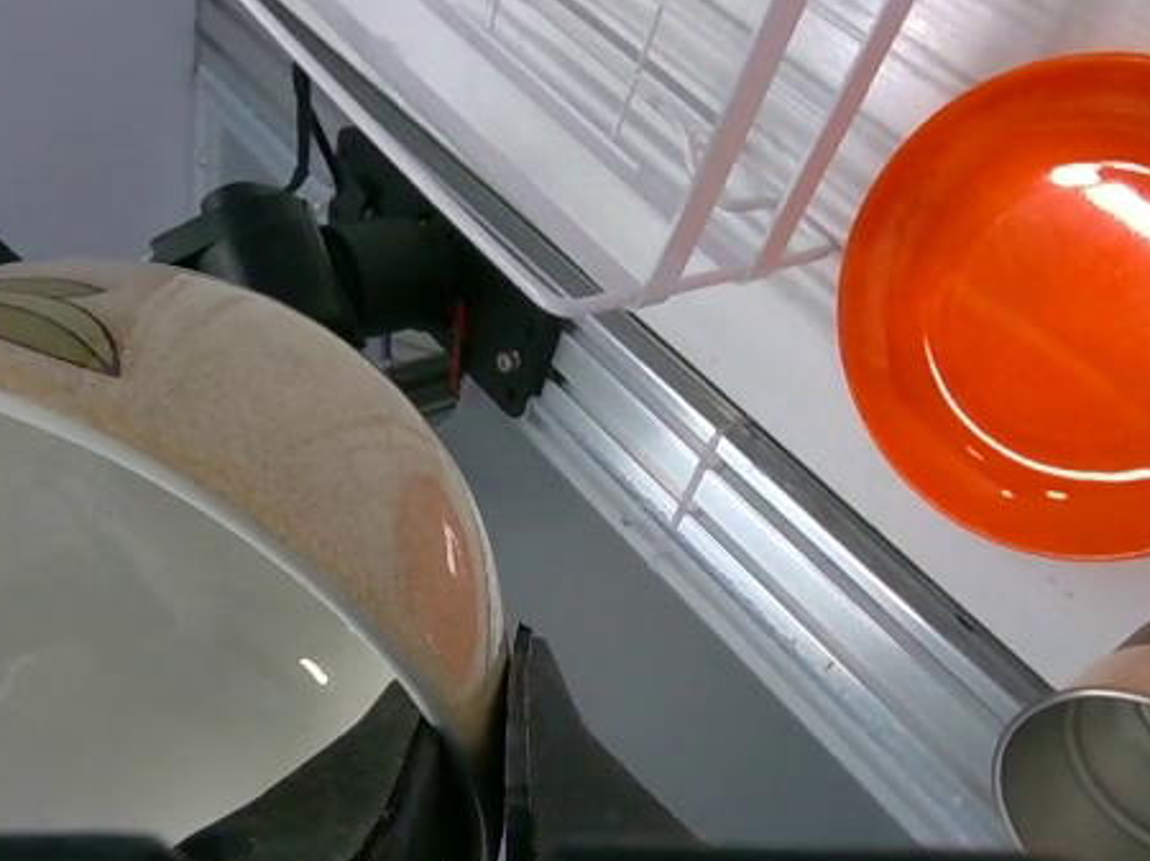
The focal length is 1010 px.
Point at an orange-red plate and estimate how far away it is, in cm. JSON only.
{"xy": [1082, 261], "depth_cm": 30.0}
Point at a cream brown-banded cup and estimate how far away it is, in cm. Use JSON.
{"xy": [60, 545], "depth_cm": 16.1}
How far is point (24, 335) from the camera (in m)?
0.101
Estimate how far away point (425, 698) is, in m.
0.102
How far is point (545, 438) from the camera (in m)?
0.540
